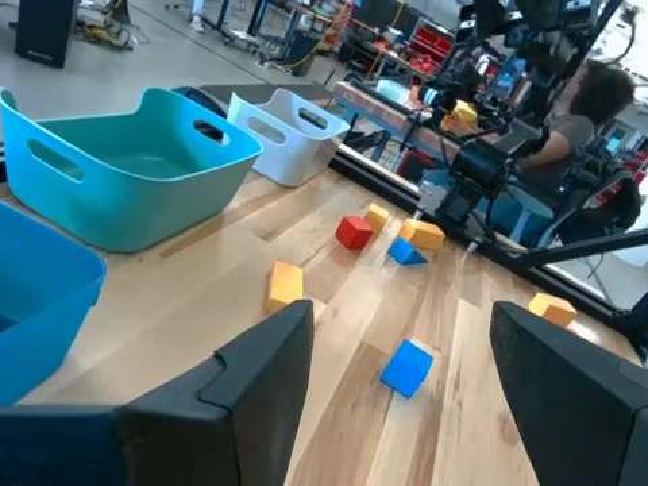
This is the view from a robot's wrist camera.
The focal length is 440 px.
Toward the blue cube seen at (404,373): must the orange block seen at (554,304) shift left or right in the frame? left
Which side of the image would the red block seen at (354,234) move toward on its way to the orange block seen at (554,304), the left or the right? right
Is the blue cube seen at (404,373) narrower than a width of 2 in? yes
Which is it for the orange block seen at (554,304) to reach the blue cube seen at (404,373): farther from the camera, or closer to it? closer
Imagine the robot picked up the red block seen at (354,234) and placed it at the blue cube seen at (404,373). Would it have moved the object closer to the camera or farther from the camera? closer
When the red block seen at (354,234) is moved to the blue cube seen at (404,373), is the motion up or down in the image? down
